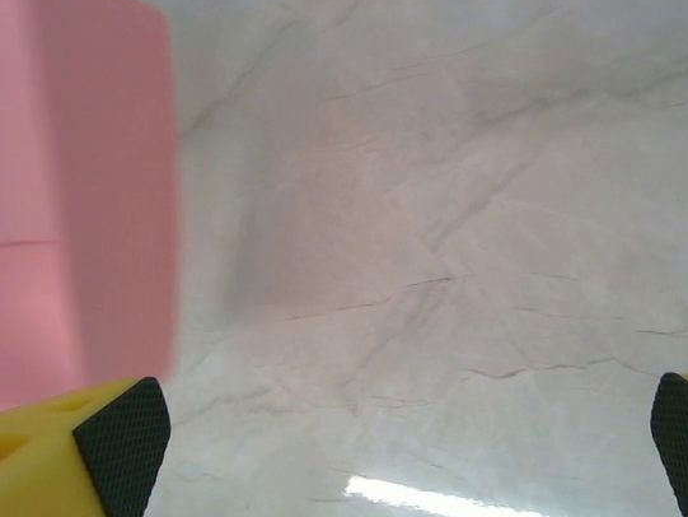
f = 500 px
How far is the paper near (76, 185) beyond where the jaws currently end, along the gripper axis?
10.1 centimetres forward.
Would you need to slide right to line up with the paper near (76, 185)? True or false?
False
